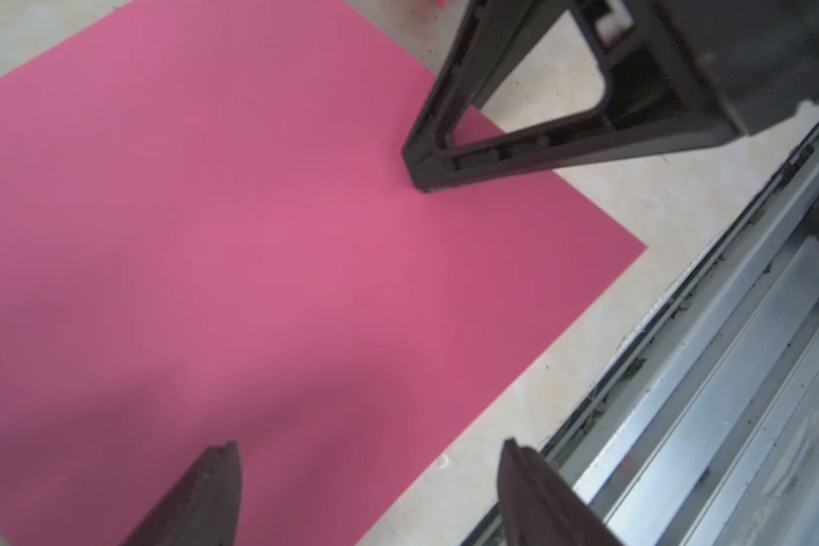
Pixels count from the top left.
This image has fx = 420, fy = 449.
Right now, the pink paper located at [144, 262] is 0.089 m from the gripper tips.
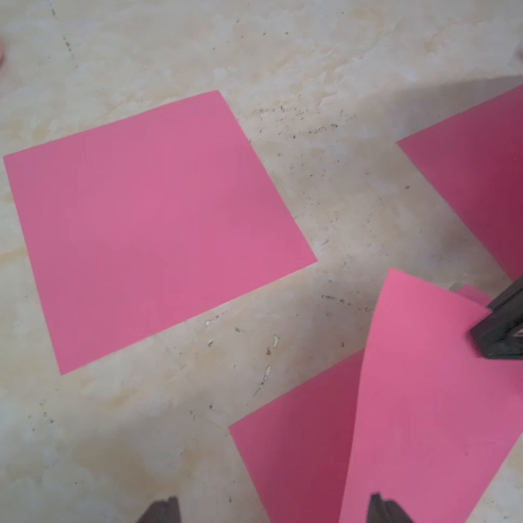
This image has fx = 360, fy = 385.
Right now, the pink paper located at [158, 224] is 0.212 m from the gripper tips.
